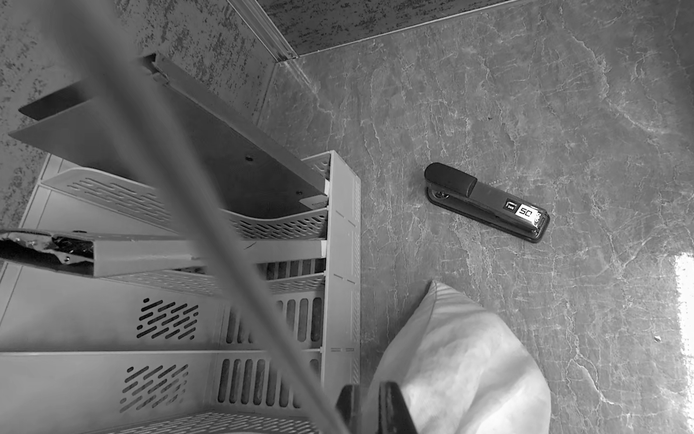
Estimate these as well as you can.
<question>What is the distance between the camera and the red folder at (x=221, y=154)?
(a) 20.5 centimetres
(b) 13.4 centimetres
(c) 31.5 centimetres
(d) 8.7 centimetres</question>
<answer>(c) 31.5 centimetres</answer>
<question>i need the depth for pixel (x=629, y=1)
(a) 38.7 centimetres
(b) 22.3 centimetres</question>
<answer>(a) 38.7 centimetres</answer>
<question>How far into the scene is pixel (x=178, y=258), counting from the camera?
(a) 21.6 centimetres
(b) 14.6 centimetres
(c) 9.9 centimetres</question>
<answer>(a) 21.6 centimetres</answer>
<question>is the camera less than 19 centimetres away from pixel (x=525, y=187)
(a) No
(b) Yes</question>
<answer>(a) No</answer>
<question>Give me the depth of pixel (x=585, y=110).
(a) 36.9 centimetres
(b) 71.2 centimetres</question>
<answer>(a) 36.9 centimetres</answer>
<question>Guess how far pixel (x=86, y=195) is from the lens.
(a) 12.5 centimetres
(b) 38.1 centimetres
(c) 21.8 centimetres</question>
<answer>(b) 38.1 centimetres</answer>
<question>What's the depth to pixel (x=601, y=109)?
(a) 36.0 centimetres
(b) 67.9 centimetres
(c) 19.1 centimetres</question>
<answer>(a) 36.0 centimetres</answer>
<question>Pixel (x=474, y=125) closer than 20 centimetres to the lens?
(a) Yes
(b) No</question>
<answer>(b) No</answer>
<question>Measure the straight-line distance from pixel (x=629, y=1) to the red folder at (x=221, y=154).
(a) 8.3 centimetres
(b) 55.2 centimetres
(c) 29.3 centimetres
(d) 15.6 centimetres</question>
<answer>(b) 55.2 centimetres</answer>
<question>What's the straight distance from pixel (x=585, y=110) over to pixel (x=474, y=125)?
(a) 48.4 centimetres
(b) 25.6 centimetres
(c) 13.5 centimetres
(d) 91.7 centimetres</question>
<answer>(c) 13.5 centimetres</answer>
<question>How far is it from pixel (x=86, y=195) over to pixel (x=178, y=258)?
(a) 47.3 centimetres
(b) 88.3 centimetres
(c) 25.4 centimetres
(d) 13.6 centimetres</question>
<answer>(c) 25.4 centimetres</answer>
